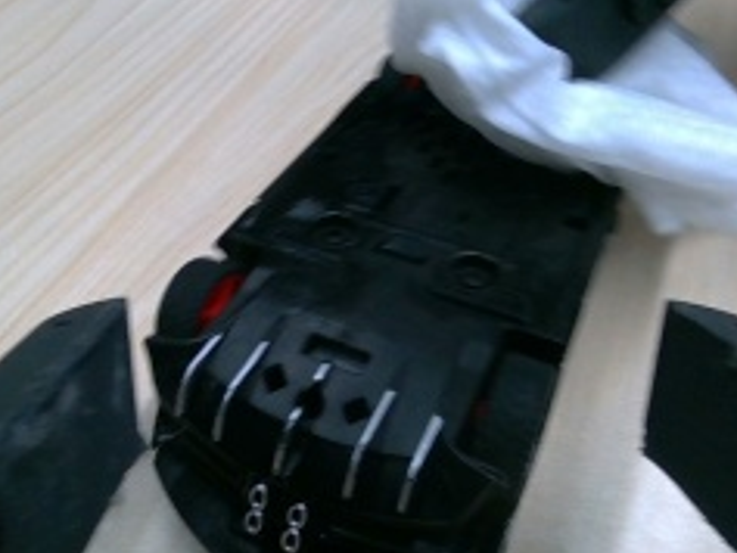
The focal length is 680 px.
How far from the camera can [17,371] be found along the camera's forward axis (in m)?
0.071

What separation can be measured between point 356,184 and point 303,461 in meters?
0.056

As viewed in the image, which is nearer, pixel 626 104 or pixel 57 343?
pixel 57 343

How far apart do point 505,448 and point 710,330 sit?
3.4 centimetres

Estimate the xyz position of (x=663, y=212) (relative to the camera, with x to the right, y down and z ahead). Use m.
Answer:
(0.057, -0.012, 0.133)

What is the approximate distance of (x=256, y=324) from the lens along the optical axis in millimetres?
96

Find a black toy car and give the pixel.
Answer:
[374,386]

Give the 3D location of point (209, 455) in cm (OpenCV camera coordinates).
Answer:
(-2.3, 2.6, 9.5)

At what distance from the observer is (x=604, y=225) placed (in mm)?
134

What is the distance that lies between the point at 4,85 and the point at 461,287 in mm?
187

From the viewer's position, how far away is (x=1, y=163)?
0.651 ft

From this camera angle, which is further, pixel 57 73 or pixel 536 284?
pixel 57 73

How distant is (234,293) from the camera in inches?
3.94

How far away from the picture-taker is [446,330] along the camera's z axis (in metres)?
0.113

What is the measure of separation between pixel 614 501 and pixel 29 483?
0.359ft

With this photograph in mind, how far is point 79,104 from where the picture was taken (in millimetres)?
216

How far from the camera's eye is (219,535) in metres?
0.106

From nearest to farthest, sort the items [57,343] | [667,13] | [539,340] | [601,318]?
[57,343]
[539,340]
[667,13]
[601,318]
